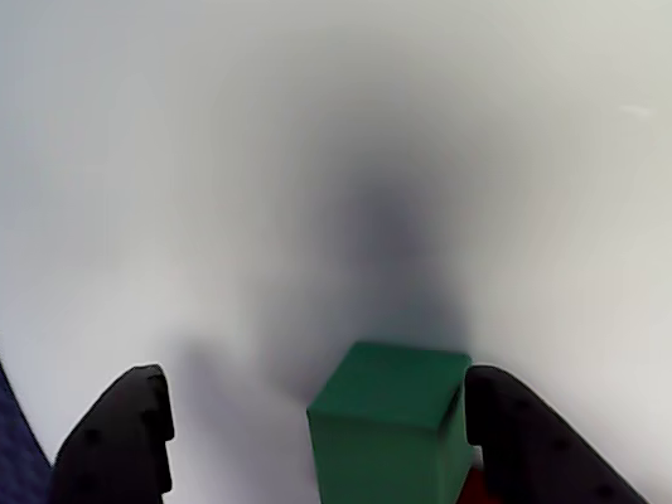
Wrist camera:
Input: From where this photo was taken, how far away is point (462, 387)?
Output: 10.4 cm
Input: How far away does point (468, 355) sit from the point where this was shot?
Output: 10.9 cm
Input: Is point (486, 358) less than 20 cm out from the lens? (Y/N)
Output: Y
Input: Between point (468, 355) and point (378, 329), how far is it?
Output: 1.5 cm
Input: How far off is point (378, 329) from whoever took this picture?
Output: 11.3 cm
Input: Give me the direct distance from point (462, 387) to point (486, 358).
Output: 0.7 cm
